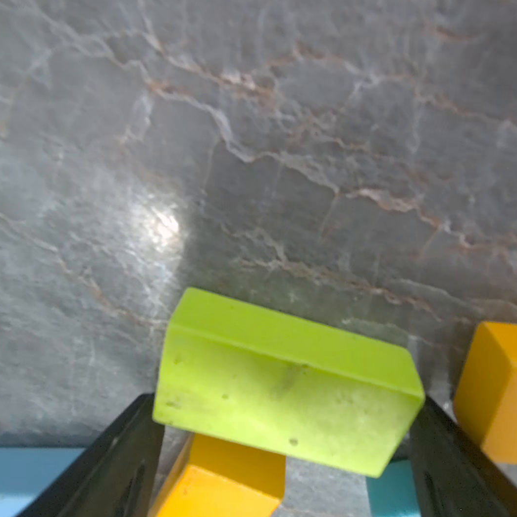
Operator: How wide do my fingers need to spread to hold the lime-green block? Reply in plain English.
Robot: Side to side, the width of the lime-green block is about 3.2 centimetres.
Operator: From the camera, how far is the lime-green block? Reply in plain English.
Robot: In camera coordinates, the lime-green block has a depth of 7.5 centimetres.
Operator: Measure the lime-green block for me, longest side. Reply in plain English.
Robot: Based on the photo, the length of the lime-green block is estimated at 6.0 centimetres.
